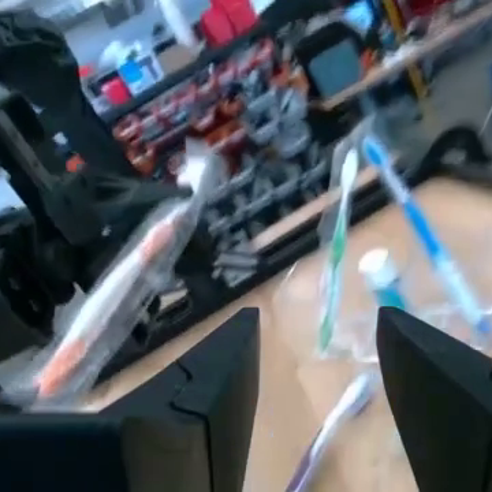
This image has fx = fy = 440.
The toothbrush seen at [332, 275] lies ahead of the gripper tips, along the gripper axis, by 10.8 inches.
To line up with the toothbrush seen at [332, 275], the gripper must shift right.
